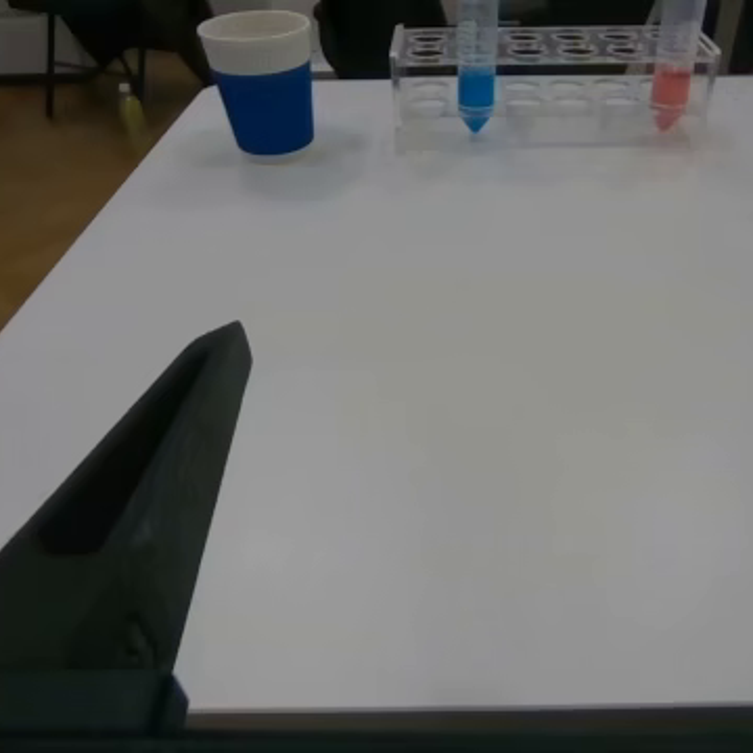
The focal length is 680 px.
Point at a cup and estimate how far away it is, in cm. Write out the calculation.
Position in the image: (256, 40)
Edge pixels: (217, 84), (309, 82)
Size in the image = √((309 − 217)² + (84 − 82)²) = 92 px
Real size ≈ 6.3 cm
Depth = focal length × real size ÷ size in the image = 680 × 6.3 ÷ 92 = 46.6 cm
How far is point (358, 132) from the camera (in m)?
0.552
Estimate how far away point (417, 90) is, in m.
0.583
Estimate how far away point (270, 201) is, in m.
0.466
